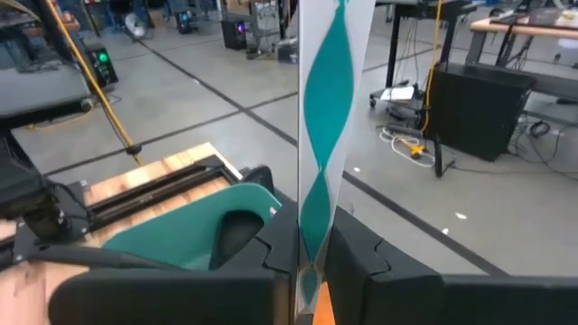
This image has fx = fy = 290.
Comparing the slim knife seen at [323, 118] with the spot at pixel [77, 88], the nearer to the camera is the slim knife seen at [323, 118].
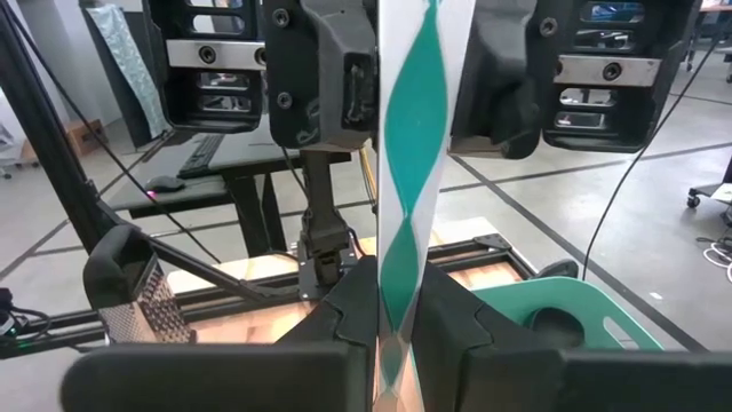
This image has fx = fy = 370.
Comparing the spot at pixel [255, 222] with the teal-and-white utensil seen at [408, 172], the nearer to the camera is the teal-and-white utensil seen at [408, 172].
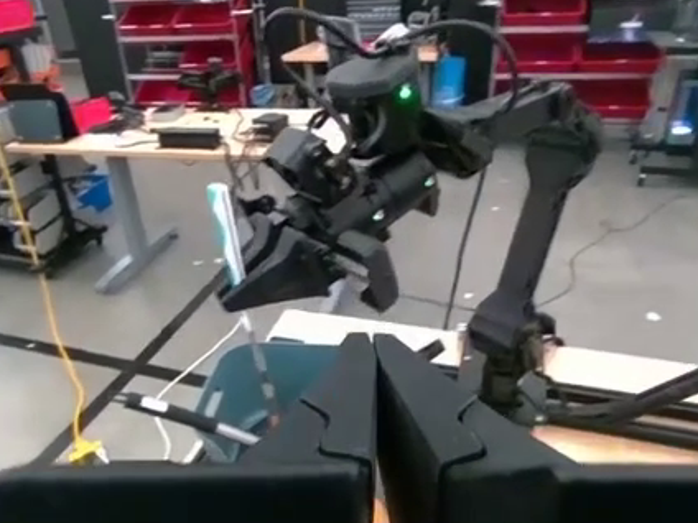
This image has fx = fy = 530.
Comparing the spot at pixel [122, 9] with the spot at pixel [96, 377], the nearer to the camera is the spot at pixel [96, 377].
